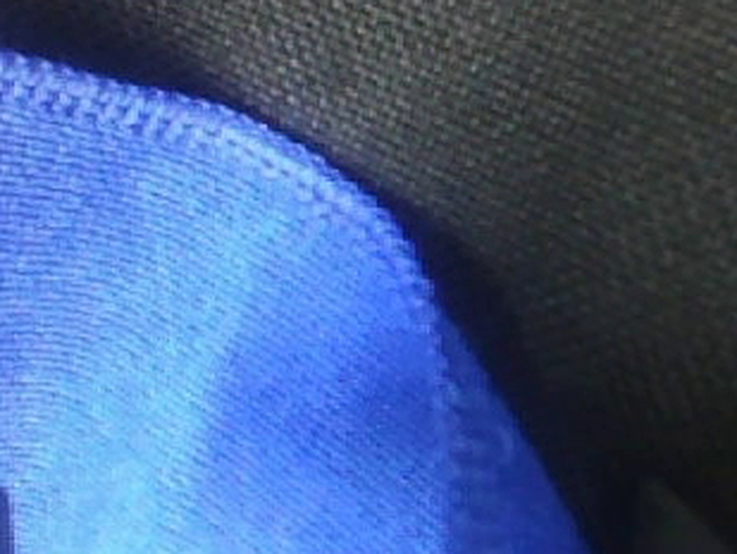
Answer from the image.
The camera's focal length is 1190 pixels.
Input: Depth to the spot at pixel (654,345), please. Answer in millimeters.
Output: 107 millimeters
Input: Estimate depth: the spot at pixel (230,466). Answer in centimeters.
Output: 12.9 centimeters
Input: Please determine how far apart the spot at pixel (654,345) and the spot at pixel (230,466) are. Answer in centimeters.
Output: 4.8 centimeters
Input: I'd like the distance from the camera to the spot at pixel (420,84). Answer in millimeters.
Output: 110 millimeters
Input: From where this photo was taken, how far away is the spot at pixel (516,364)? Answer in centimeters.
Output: 11.2 centimeters
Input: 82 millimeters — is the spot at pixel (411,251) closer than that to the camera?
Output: no
